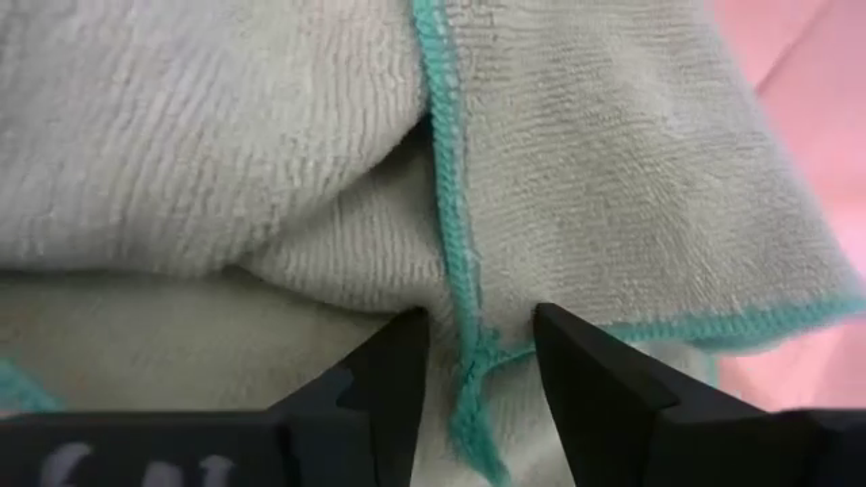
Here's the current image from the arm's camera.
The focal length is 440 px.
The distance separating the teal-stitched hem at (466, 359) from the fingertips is 10 millimeters.
